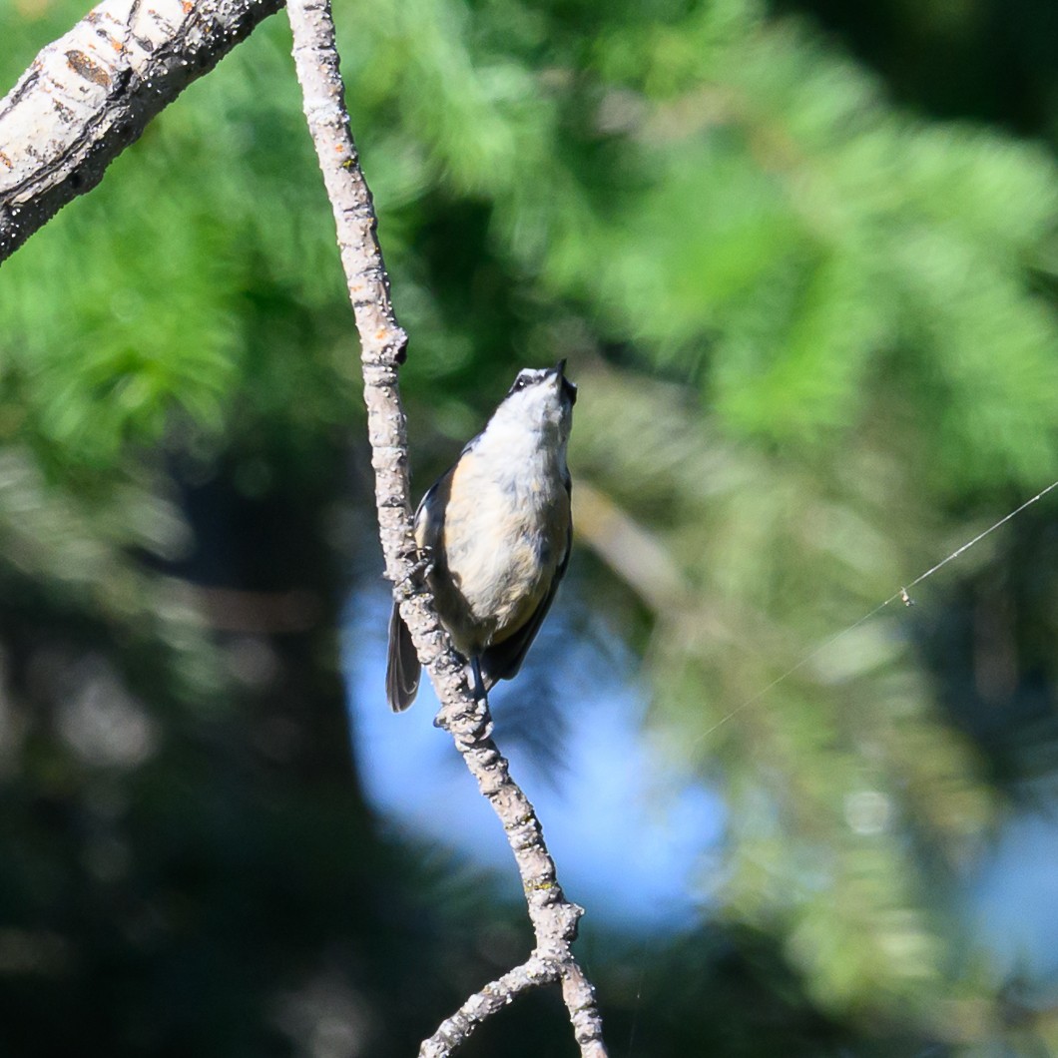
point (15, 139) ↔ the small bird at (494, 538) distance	19.8 centimetres.
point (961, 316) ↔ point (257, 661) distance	33.7 centimetres.
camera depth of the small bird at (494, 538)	52.3 centimetres.
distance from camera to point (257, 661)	70.1 centimetres.
